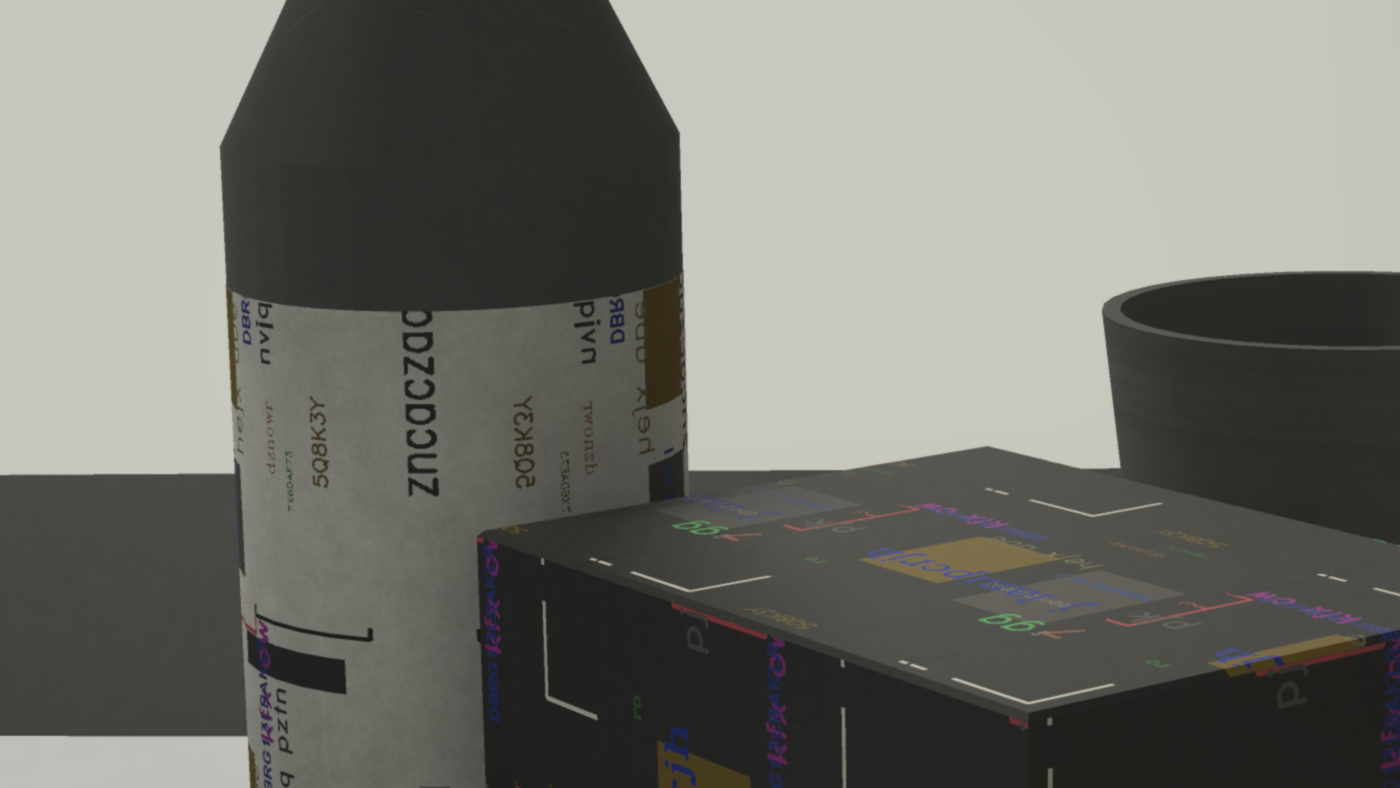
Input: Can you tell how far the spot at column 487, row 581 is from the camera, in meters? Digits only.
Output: 0.464
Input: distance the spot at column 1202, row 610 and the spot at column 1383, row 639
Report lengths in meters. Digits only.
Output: 0.023
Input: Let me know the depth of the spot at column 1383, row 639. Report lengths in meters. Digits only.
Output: 0.401
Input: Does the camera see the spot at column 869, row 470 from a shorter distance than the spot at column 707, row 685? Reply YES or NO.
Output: NO
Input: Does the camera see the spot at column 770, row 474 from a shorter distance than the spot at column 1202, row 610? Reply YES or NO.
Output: NO
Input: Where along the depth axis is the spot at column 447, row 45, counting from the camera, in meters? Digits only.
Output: 0.482
